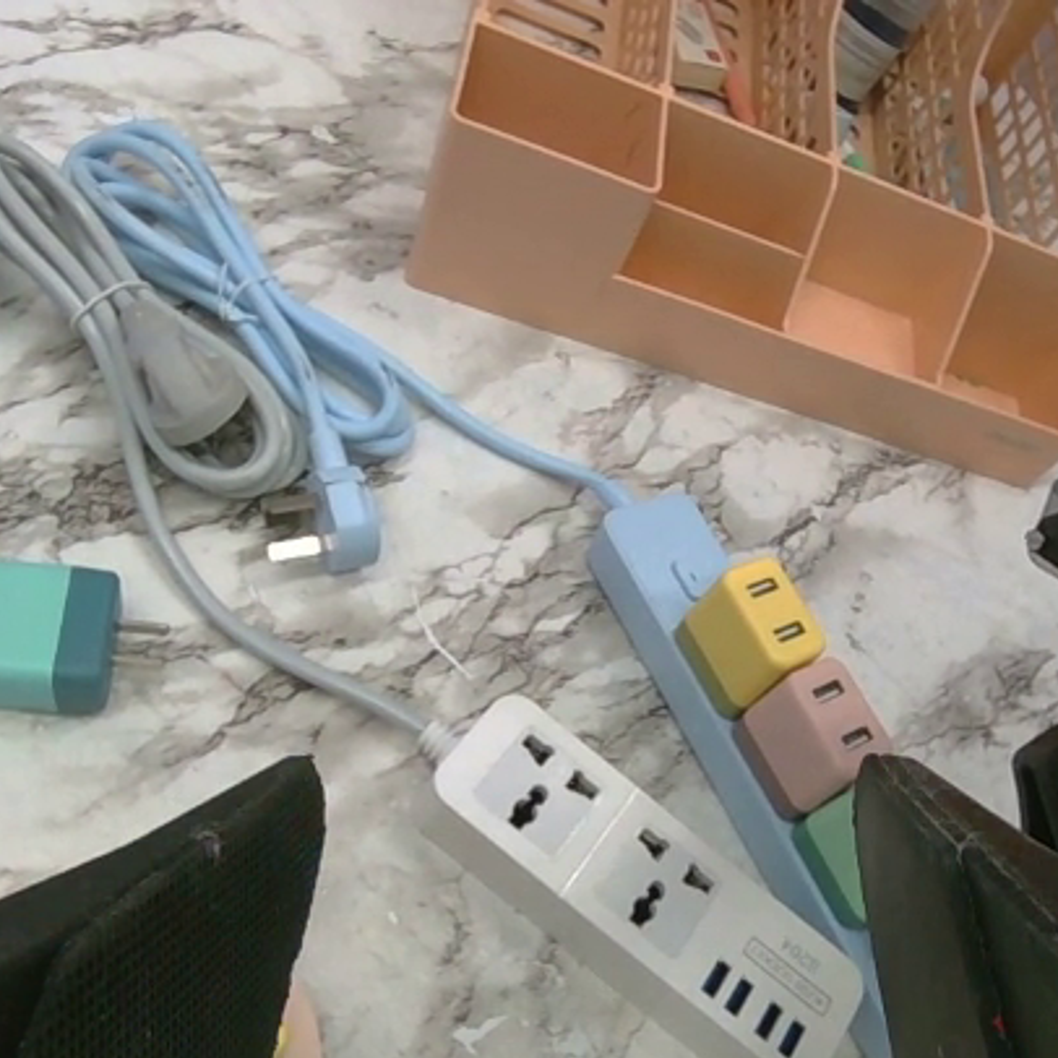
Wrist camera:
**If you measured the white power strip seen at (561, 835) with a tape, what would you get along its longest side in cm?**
15.6 centimeters

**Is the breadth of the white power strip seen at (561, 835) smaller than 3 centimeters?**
No

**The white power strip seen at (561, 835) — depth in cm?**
36.3 centimeters

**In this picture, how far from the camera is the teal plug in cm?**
33.5 centimeters

